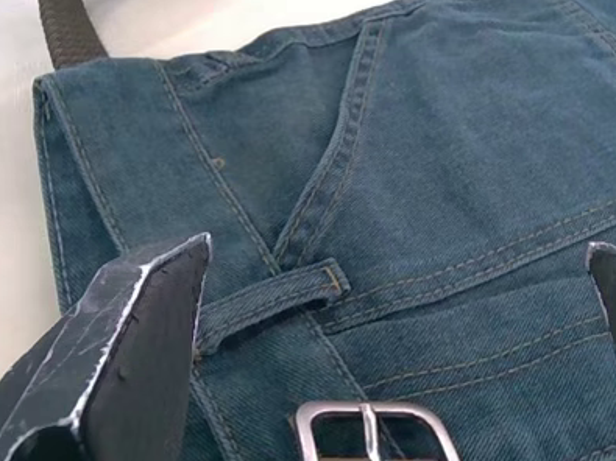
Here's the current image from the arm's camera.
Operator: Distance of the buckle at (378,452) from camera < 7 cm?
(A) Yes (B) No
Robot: B
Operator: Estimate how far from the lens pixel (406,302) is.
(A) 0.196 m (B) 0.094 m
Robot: A
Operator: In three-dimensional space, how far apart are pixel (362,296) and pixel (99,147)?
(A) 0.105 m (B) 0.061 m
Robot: A
